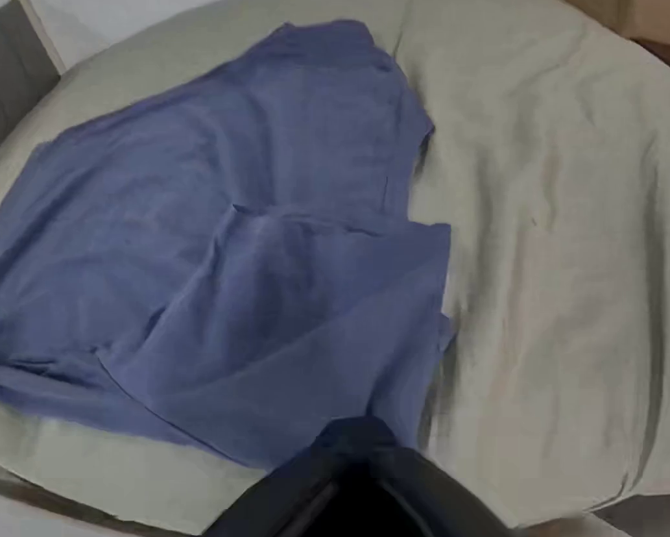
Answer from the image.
Question: Point [505, 372] is how far from the camera? Give it in m.
Answer: 0.184 m

Question: So how far away from us is point [375, 92] in this picture? Give it in m.
Answer: 0.339 m

Question: whats closer to the camera point [361, 36] or point [357, 125]
Answer: Point [357, 125]

Question: What's the range from the camera to point [100, 168]? Give it in m.
Answer: 0.383 m

Question: Say how far point [100, 168] is from point [54, 429]. Give it in m.
Answer: 0.305 m

Question: Can you tell how far point [54, 429] is from the camera? Give it in m.
Answer: 0.213 m

